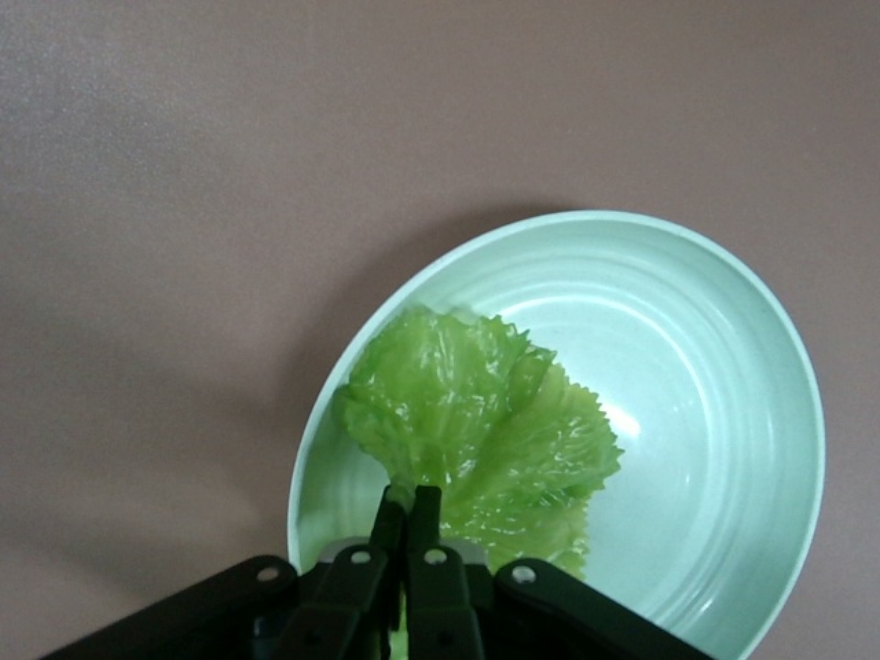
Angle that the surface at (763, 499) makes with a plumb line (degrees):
53
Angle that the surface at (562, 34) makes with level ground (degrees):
0
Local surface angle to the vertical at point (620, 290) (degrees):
64
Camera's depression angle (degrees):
75
